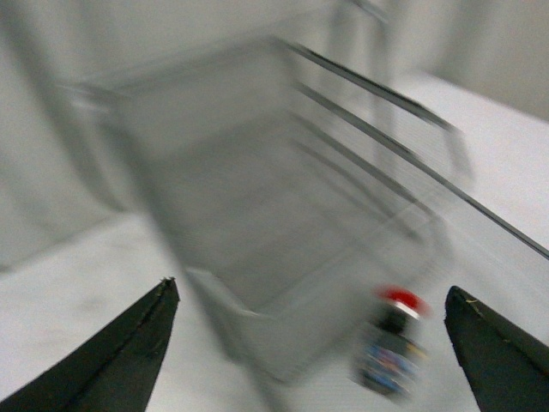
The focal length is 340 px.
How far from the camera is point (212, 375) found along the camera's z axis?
0.35 m

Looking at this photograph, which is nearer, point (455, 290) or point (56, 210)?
point (455, 290)

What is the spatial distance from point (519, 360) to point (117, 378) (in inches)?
3.35

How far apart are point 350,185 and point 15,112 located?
1.337 ft

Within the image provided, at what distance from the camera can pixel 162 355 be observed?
0.09 m

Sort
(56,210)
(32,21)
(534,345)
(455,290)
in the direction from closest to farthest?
(534,345) → (455,290) → (32,21) → (56,210)

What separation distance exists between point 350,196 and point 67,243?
0.41m

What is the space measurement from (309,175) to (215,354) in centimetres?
28.8

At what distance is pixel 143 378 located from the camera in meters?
0.08

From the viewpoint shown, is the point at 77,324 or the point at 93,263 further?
the point at 93,263

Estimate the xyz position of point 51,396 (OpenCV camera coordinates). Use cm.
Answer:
(-3.9, 3.2, 5.9)

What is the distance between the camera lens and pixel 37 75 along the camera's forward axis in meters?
0.34

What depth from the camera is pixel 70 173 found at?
41.9 cm

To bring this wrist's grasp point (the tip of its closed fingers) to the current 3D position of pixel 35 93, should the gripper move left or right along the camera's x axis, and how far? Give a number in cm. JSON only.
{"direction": "left", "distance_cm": 25.4}

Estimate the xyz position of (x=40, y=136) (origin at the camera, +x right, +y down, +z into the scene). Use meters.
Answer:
(-0.256, -0.081, 0.372)

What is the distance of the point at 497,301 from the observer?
0.37 metres

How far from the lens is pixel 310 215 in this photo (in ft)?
1.58

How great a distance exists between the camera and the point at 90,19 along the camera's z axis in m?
0.34

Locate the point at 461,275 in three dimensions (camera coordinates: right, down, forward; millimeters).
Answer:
(216, 74, 392)

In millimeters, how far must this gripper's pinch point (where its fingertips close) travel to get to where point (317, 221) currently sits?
375

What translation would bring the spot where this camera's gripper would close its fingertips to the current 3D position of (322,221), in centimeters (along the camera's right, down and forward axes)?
(5.7, -0.8, 37.1)

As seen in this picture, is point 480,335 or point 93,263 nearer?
point 480,335

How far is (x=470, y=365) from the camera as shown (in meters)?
0.09

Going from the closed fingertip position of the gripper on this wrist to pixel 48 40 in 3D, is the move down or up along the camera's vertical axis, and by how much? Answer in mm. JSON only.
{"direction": "up", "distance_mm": 187}

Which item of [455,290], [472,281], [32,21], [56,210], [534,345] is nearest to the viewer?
[534,345]

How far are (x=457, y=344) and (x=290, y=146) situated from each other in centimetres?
48.1
